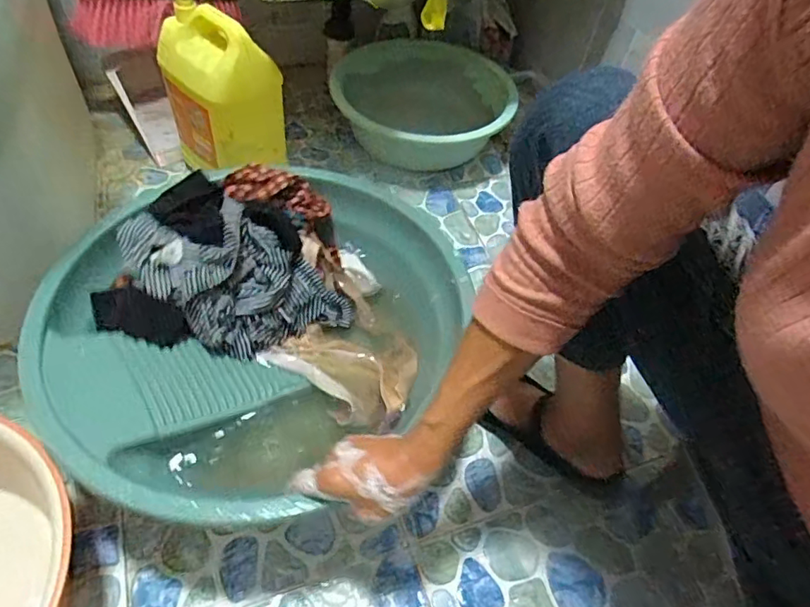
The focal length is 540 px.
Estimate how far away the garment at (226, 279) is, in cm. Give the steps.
Opposite edges: (117, 228), (354, 319)
True size ≈ 31.4 cm
Apparent size = sqrt((354 - 117)^2 + (319 - 228)^2) = 254 px
Distance = focal length * true size / apparent size = 540 * 31.4 / 254 = 66.8 cm
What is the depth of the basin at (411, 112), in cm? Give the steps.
Opposite edges: (329, 92), (518, 92)
True size ≈ 37.6 cm
Apparent size = 518 - 329 = 189 px
Distance = focal length * true size / apparent size = 540 * 37.6 / 189 = 107.4 cm
